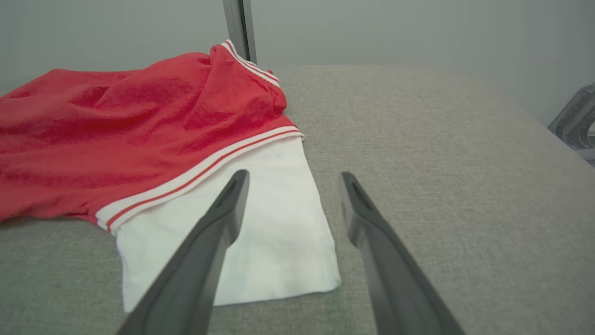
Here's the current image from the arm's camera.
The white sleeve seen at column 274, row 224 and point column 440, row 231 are eleven centimetres apart.
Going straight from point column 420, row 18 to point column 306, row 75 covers forty-two centimetres.
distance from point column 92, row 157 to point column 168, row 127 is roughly six centimetres
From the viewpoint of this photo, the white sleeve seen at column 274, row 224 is fifteen centimetres away.
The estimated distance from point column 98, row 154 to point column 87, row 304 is eleven centimetres.
